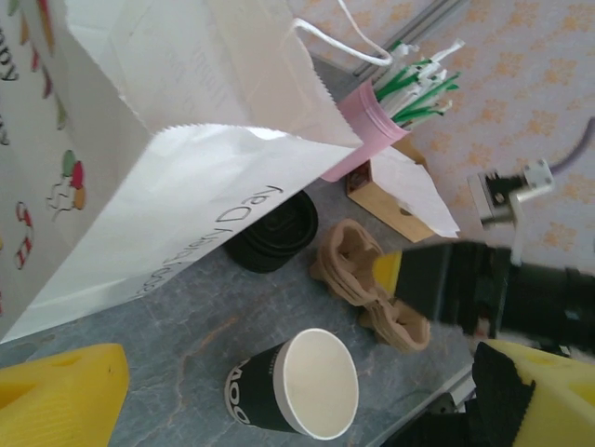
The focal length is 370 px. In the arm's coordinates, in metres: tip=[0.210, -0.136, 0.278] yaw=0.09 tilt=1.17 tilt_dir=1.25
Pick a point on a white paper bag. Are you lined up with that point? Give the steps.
White paper bag: at (168, 130)
Where the gripper would land if it went straight down: (47, 418)
Error right in the image ≈ -0.046 m, after correcting for the viewing angle (in raw pixels, the point is right of the landing spot)
Error up in the image ≈ 0.050 m
Image right, in the arm's axes = (cos(yaw), sin(yaw)) = (cos(0.09), sin(0.09)) = (0.996, 0.090)
Image up, in the arm's axes = (-sin(yaw), cos(yaw)) = (-0.090, 0.996)
Move = error right * image right + error up * image up = -0.046 * (0.996, 0.090) + 0.050 * (-0.090, 0.996) = (-0.050, 0.046) m
New position = tip + move = (0.210, -0.136) + (-0.050, 0.046) = (0.160, -0.090) m
Length of the move = sqrt((-0.050)^2 + 0.046^2) = 0.068 m
Lined up (within 0.02 m)? 0.068 >= 0.02, so no
